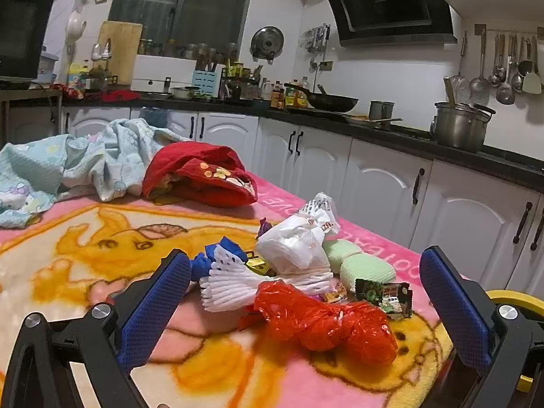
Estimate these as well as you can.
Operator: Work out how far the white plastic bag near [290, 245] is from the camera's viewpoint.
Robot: About 0.282 m from the camera.
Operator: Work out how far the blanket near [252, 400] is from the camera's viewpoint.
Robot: About 0.162 m from the camera.
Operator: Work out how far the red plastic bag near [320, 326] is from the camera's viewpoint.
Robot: About 0.217 m from the camera.
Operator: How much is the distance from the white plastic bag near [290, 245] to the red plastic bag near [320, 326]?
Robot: Around 0.091 m, point to point.
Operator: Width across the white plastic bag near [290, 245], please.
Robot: 0.070 m wide.
